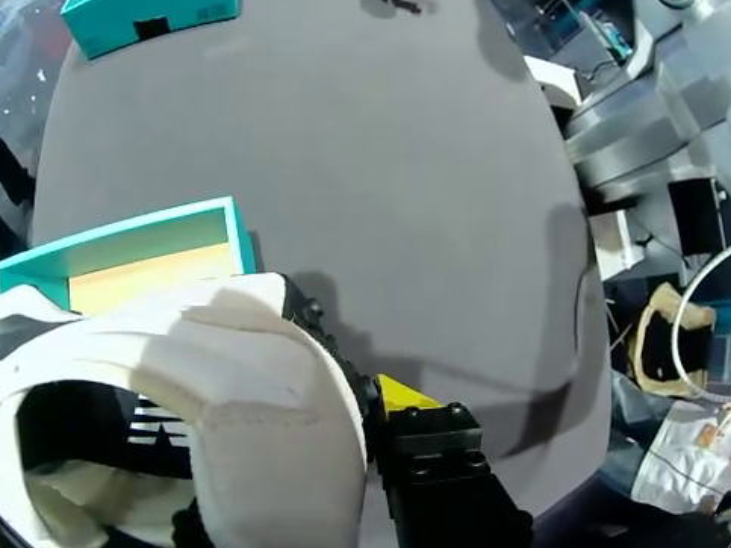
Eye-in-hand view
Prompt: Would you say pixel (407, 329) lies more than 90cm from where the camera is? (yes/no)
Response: No.

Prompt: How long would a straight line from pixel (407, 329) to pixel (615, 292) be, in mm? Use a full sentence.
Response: The distance of pixel (407, 329) from pixel (615, 292) is about 1816mm.

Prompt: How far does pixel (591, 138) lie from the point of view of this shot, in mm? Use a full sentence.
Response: The camera sees pixel (591, 138) at a depth of 695mm.

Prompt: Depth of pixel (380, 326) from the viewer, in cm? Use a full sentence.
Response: Pixel (380, 326) is at a depth of 40.4cm.

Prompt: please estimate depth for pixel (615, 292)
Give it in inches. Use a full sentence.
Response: Pixel (615, 292) appears at a camera distance of 59.1in.

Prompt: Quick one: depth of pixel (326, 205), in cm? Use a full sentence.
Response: Pixel (326, 205) is at a depth of 40.1cm.

